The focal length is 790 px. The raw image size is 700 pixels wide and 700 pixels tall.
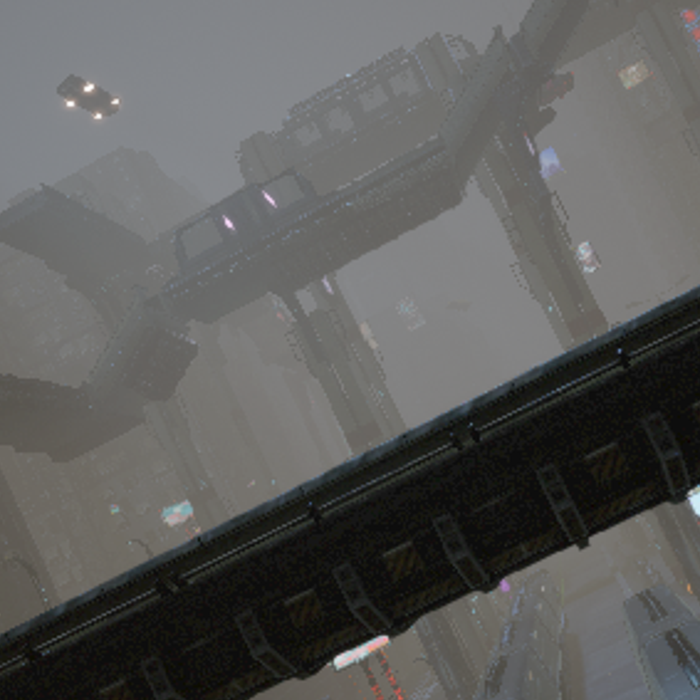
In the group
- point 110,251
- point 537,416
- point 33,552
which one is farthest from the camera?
point 110,251

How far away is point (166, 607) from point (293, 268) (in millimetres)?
39342

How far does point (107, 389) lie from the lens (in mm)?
49310

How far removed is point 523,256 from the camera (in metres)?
60.2

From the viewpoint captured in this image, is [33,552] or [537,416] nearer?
[537,416]

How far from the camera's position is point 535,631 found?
122 ft

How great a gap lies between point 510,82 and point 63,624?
40.6 meters

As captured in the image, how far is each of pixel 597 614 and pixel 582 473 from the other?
59950mm

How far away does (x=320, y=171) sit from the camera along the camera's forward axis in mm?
67900

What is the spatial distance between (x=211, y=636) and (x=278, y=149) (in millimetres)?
65344

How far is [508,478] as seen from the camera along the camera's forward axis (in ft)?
30.4

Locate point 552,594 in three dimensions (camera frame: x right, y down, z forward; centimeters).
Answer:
(1499, 1810, 5491)

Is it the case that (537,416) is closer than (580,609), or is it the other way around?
(537,416)

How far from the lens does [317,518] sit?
932cm

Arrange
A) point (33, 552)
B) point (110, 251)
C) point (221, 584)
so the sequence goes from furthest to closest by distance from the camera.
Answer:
point (110, 251) → point (33, 552) → point (221, 584)

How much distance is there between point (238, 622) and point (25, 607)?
4420cm

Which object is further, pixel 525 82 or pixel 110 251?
pixel 110 251

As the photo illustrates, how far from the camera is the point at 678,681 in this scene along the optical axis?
2021 cm

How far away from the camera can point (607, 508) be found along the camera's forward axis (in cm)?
884

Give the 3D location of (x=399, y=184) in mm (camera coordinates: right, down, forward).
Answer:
(3105, -8882, 46331)

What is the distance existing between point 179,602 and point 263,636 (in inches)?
42.7

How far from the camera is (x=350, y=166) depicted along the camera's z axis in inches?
2721

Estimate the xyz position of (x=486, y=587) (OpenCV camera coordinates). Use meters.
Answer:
(1.70, 2.97, 9.41)
